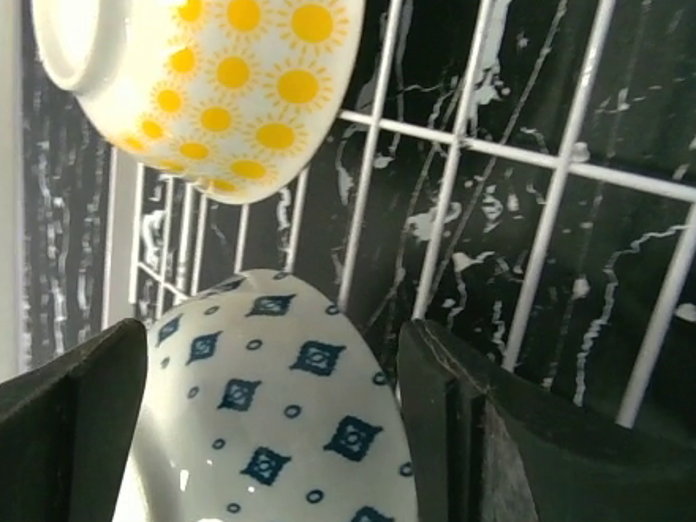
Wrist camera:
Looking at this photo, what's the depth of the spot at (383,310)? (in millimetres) 229 millimetres
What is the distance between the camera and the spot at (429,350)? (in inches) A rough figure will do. 5 inches
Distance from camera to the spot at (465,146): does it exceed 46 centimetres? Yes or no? no
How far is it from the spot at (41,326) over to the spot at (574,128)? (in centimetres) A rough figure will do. 51 centimetres
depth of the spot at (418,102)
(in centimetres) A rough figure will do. 21 centimetres
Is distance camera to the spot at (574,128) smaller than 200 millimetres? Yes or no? yes
